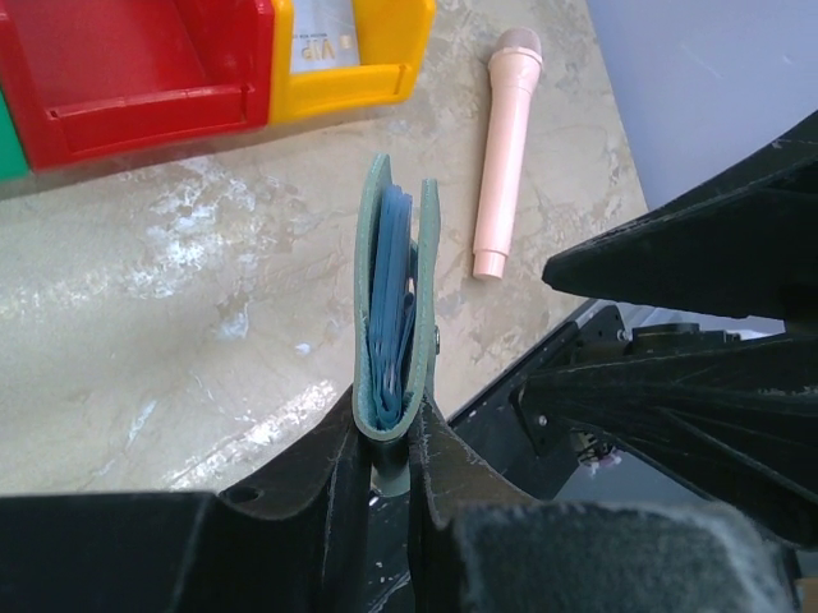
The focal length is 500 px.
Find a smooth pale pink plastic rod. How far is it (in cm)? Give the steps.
Location: (515, 64)
Endpoints: (497, 278), (518, 28)
Span in pixels = √((518 − 497)² + (278 − 28)²) = 251 px
Real span ≈ 22.8 cm
Distance from the camera = focal length × real span ÷ span in pixels = 500 × 22.8 ÷ 251 = 45.4 cm
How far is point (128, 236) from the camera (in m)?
0.266
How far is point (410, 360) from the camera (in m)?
0.116
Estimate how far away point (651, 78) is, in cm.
60.7
